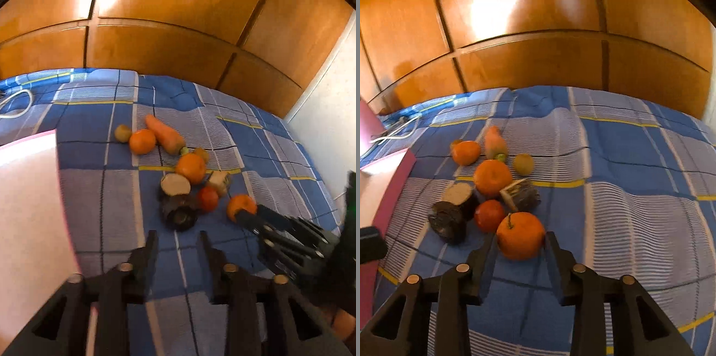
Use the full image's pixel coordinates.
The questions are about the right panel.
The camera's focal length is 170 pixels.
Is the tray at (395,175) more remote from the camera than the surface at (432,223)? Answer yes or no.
Yes.

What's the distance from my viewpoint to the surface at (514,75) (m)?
About 0.378 m.

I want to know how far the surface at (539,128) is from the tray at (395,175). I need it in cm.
Just about 23.8 cm.

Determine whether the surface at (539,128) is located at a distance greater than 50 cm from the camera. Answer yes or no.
No.

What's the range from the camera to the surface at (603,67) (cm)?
About 33.2 cm from the camera.

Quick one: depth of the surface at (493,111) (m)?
The surface at (493,111) sits about 0.315 m away.

